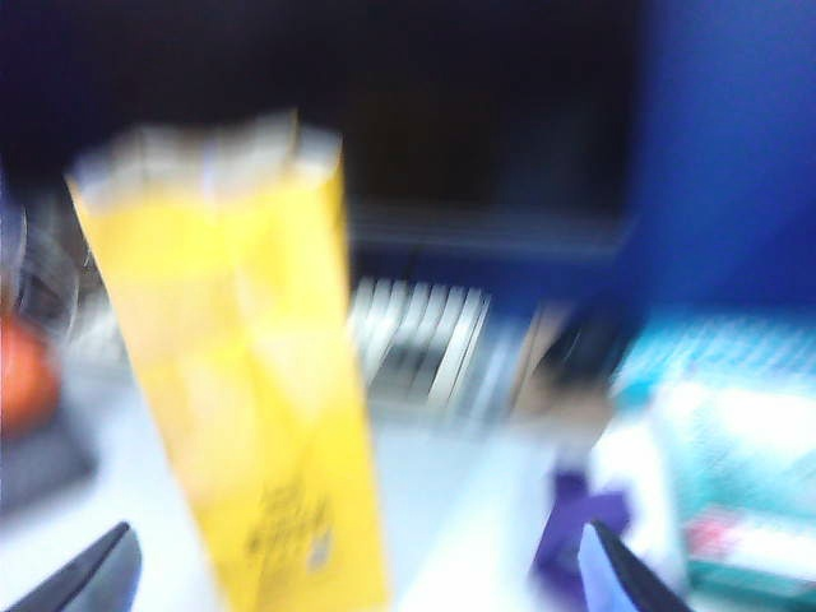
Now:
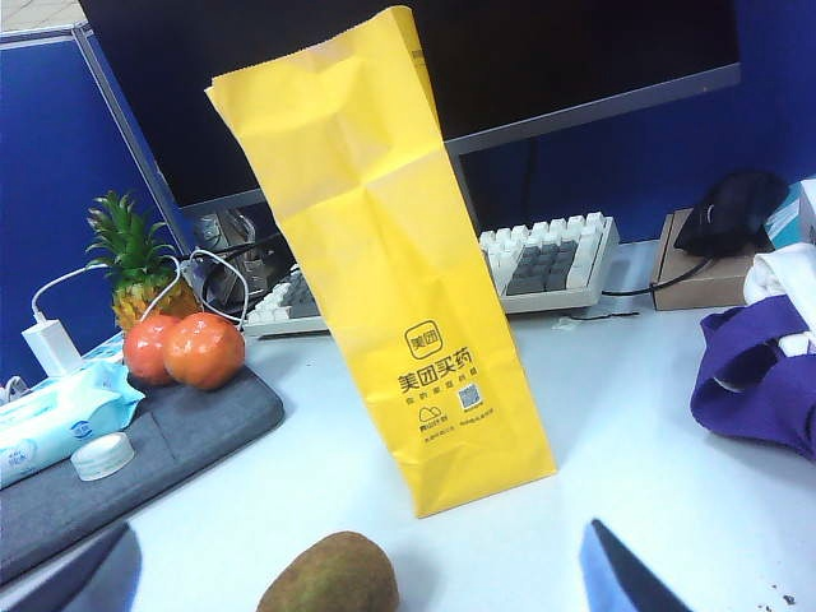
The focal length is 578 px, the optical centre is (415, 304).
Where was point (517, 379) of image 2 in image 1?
[369, 542]
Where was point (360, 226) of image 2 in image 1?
[234, 385]
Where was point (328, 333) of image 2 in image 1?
hidden
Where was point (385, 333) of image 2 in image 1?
[240, 493]
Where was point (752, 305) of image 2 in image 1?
[596, 492]
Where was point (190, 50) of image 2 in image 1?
[63, 42]
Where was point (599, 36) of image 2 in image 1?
[507, 173]
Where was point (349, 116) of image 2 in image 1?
[247, 275]
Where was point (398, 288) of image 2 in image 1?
[263, 451]
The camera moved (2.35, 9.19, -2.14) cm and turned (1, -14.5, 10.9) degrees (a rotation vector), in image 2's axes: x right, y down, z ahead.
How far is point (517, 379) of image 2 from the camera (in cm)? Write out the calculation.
Match in image 1: (369, 542)
Lens distortion: small
Without the rotation = (369, 542) rotated by (-1, 14.5, -10.9) degrees = (564, 550)
Parallax in y = 550 - 379 = 171 px
Pixels from centre = 550 - 304 = 246 px
Depth = (focal length × move down - pixels from centre × move ahead) / parallax = (578 × 9.19 - 246 × (-2.14)) / 171 = (5311.82 - (-526.44)) / 171 = 5838.26 / 171 = 34.1 cm
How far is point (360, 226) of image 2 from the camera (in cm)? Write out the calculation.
Match in image 1: (234, 385)
Lens distortion: small
Without the rotation = (234, 385) rotated by (-1, 14.5, -10.9) degrees = (403, 410)
Parallax in y = 410 - 226 = 184 px
Pixels from centre = 410 - 304 = 106 px
Depth = (focal length × move down - pixels from centre × move ahead) / parallax = (578 × 9.19 - 106 × (-2.14)) / 184 = (5311.82 - (-226.84)) / 184 = 5538.66 / 184 = 30.1 cm
